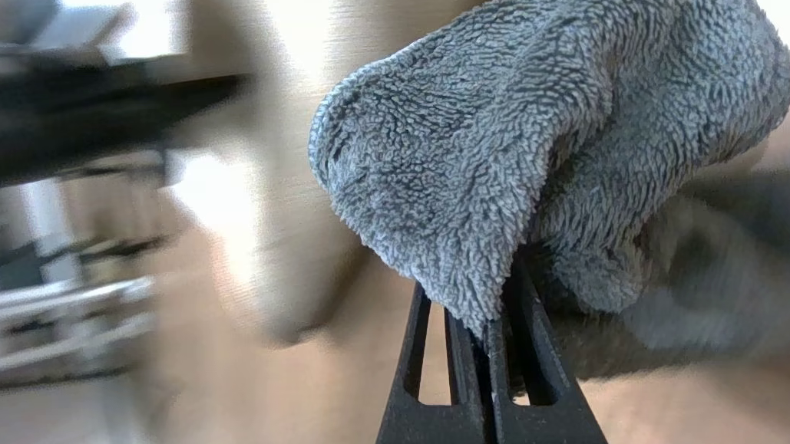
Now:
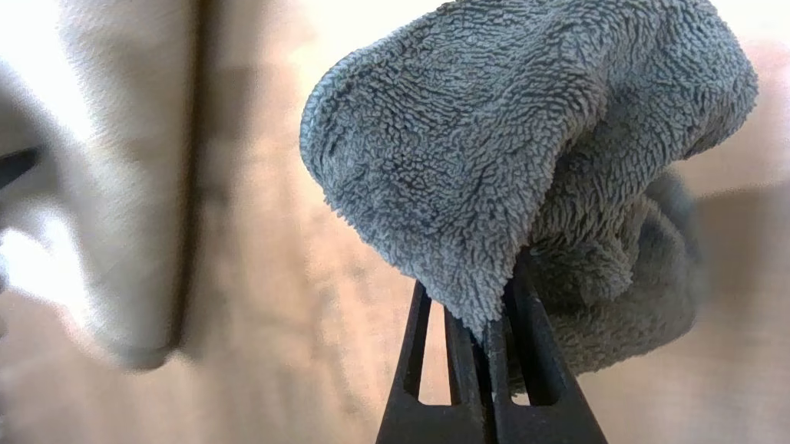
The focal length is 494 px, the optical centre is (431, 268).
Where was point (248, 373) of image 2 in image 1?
hidden
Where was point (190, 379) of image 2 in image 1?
[326, 362]
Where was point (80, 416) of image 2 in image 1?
[214, 344]
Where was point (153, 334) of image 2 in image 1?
[306, 311]
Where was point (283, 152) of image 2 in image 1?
hidden
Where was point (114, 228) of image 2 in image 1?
[303, 193]
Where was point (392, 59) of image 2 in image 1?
moved
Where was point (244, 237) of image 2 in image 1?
hidden
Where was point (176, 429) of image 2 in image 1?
[296, 400]
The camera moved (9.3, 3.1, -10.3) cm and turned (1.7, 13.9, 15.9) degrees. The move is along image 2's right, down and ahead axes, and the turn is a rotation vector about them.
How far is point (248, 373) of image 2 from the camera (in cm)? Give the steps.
Same point in image 1: hidden, so can't triangulate
Depth by eye ≈ 55.9 cm
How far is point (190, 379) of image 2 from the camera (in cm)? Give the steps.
Same point in image 1: (326, 362)
Lens distortion: small
Without the rotation = (326, 362) rotated by (-1.7, -13.9, -15.9) degrees = (227, 430)
Disparity in y = 430 − 379 = 51 px
Pixels from centre = 430 − 268 = 162 px
Depth = (focal length × move down − pixels from centre × move ahead) ÷ disparity = (494 × 3.1 − 162 × (-10.3)) ÷ 51 = (1531.4 − (-1668.6)) ÷ 51 = 3200 ÷ 51 = 62.7 cm
